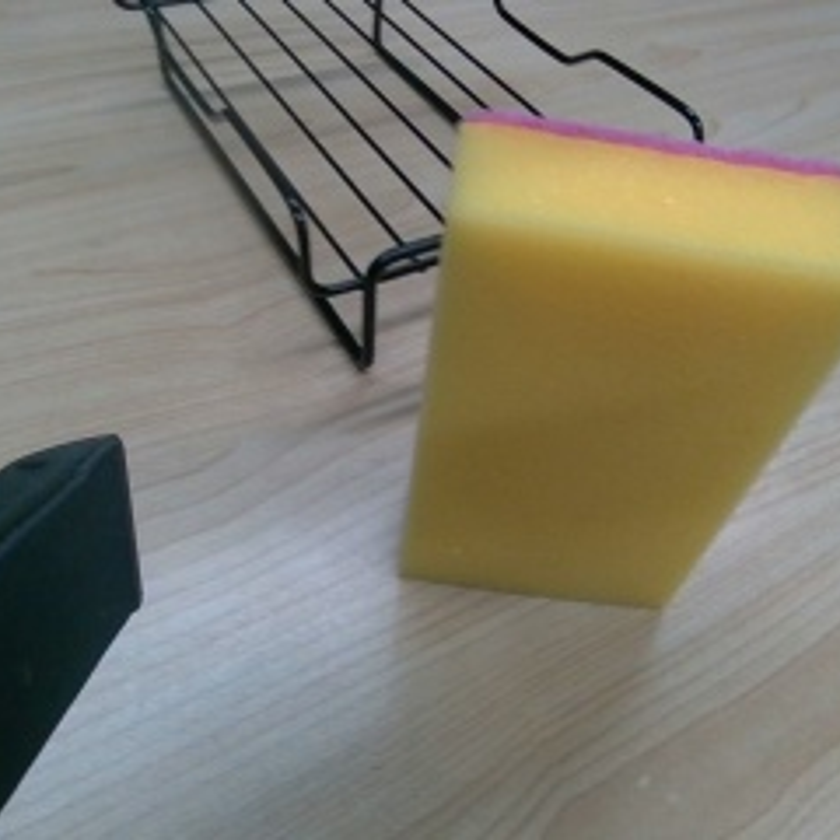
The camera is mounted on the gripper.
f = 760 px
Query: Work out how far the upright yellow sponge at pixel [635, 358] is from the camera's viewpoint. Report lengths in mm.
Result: It's roughly 129 mm from the lens.
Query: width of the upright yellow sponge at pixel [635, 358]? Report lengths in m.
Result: Somewhere near 0.066 m.
